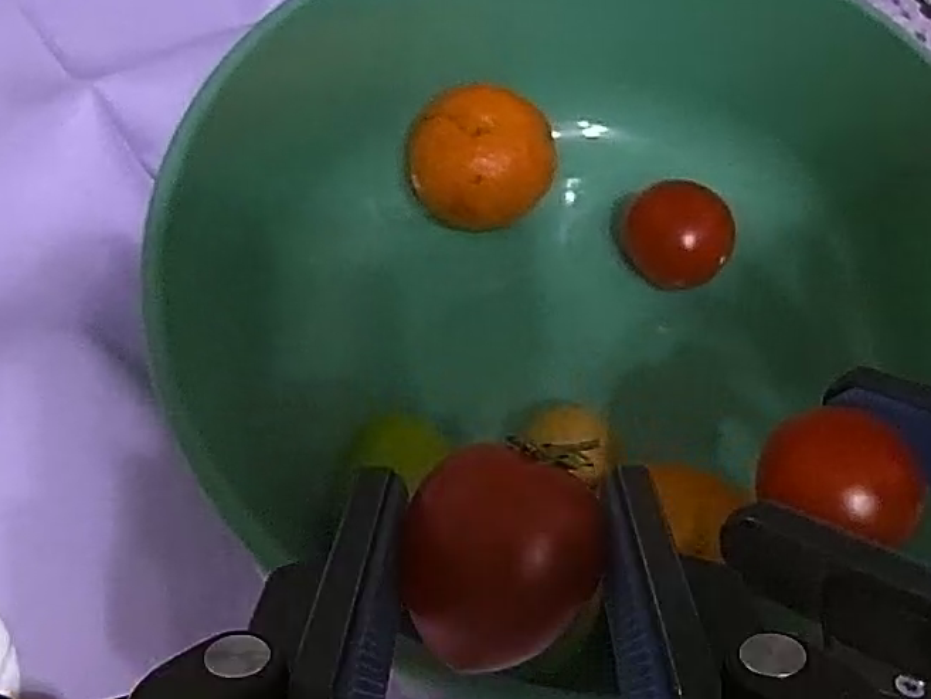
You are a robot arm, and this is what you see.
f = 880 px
1. Making a collage where they overlap and the real depth order is kept, which of the dark red tomato at pixel (502, 550) or the small red tomato at pixel (675, 231) goes in front?
The dark red tomato.
2. One statement says the small red tomato at pixel (675, 231) is right of the image centre; another says it is left. Which should be rejected, the first or the second?
The second.
3. Which side border of the image, right or left, has less space between it and the small red tomato at pixel (675, 231)?
Right.
